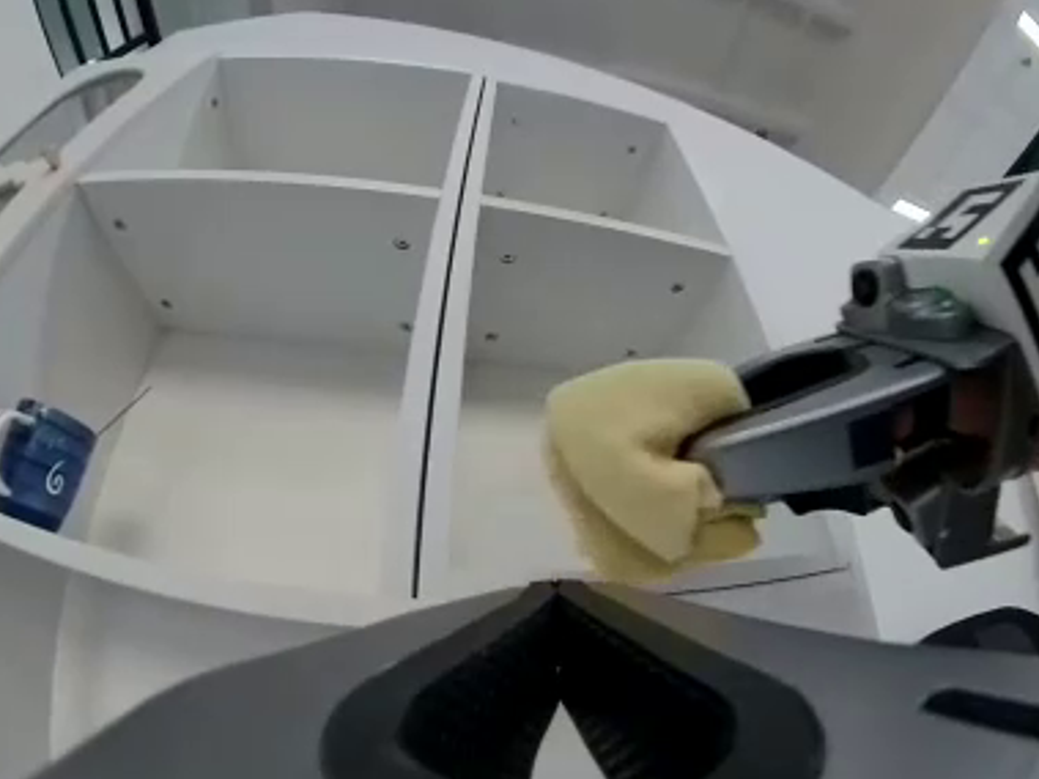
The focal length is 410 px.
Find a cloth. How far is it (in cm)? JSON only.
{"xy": [645, 514], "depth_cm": 13.9}
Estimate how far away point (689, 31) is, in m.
2.87
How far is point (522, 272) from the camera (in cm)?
40.7
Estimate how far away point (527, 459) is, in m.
0.48
